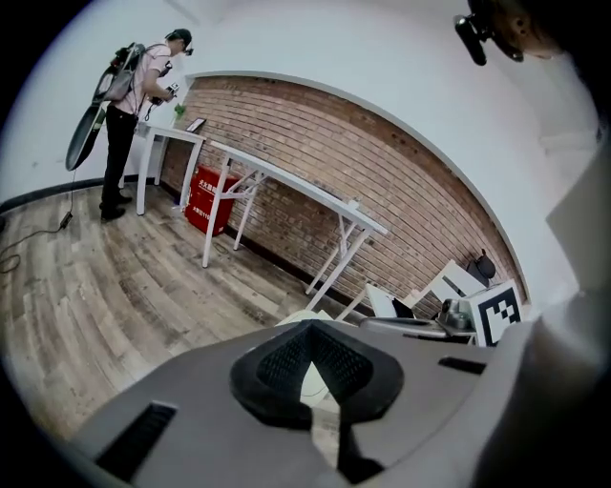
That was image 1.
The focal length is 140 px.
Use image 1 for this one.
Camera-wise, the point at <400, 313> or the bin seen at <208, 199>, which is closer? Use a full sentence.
Between the point at <400, 313> and the bin seen at <208, 199>, the one closer to the camera is the point at <400, 313>.
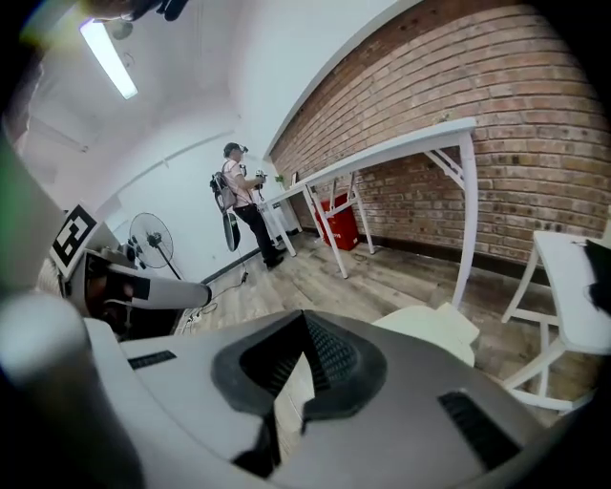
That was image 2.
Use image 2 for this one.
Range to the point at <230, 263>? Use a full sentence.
The depth of the point at <230, 263> is 226.2 cm.
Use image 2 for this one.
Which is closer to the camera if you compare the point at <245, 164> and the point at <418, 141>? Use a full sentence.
Comparing the point at <245, 164> and the point at <418, 141>, the smaller distance from the camera belongs to the point at <418, 141>.
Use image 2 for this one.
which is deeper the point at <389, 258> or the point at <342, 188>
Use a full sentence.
Between the point at <389, 258> and the point at <342, 188>, the greater distance from the camera belongs to the point at <342, 188>.
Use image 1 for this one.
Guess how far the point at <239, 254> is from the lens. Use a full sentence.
The point at <239, 254> appears at a camera distance of 114.3 cm.
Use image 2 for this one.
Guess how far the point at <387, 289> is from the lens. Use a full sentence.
The estimated depth of the point at <387, 289> from the camera is 80.2 cm.
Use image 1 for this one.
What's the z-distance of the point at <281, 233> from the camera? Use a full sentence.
The point at <281, 233> appears at a camera distance of 118.6 cm.
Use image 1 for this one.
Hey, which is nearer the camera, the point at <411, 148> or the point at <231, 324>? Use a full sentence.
Checking the point at <411, 148> against the point at <231, 324>, the one with less depth is the point at <231, 324>.
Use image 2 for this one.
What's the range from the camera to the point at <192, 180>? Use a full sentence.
From the look of it, the point at <192, 180> is 179.9 cm from the camera.
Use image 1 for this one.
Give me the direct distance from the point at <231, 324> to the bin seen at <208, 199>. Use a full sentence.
The point at <231, 324> and the bin seen at <208, 199> are 96.4 cm apart.
